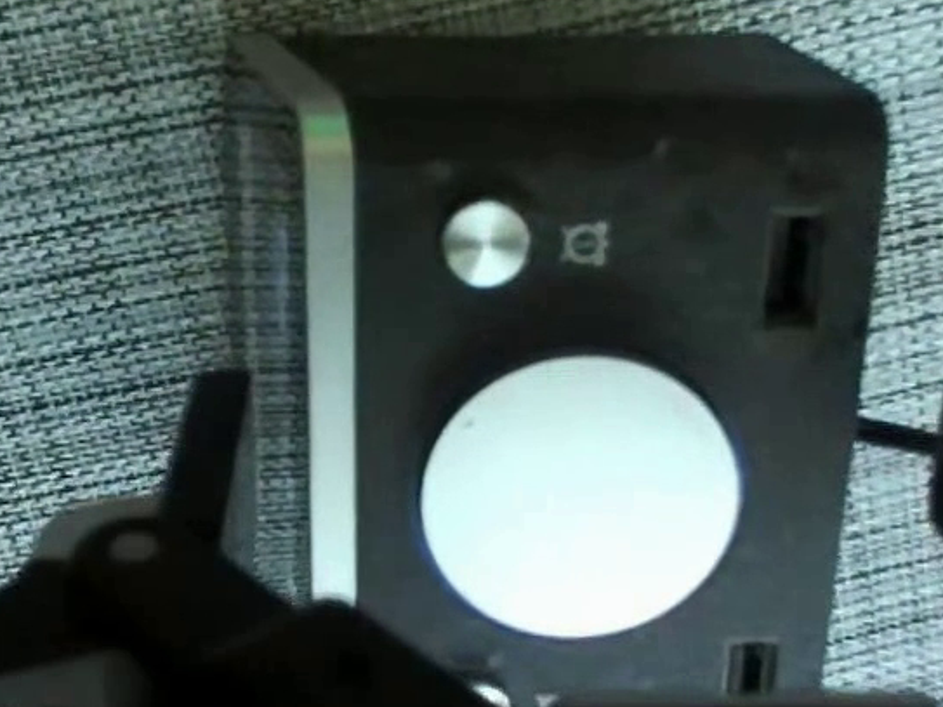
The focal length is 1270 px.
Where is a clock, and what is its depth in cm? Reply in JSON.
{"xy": [572, 330], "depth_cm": 15.6}
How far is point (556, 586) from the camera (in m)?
0.163
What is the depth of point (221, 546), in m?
0.121
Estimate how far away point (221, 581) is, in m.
0.108
